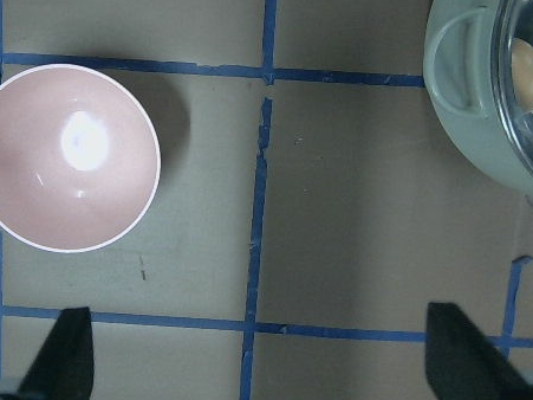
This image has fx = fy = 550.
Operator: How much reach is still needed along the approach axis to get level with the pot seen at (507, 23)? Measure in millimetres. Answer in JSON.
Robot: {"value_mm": 193}
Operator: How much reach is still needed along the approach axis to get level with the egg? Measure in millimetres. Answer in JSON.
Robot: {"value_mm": 248}
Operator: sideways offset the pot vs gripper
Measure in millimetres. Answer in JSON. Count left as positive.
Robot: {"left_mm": -169}
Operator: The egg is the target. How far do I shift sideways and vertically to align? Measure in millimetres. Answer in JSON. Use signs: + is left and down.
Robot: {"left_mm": -215, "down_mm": -70}
